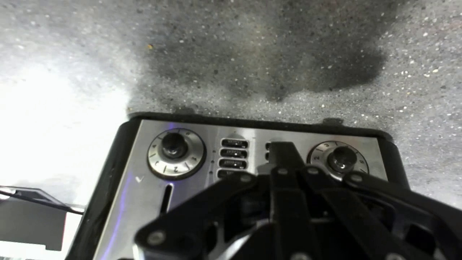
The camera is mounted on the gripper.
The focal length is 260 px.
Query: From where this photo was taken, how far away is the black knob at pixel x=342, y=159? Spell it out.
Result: twenty-two centimetres
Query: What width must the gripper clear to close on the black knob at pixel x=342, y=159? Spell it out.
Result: two centimetres
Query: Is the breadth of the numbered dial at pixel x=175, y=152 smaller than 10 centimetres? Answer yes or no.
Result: yes
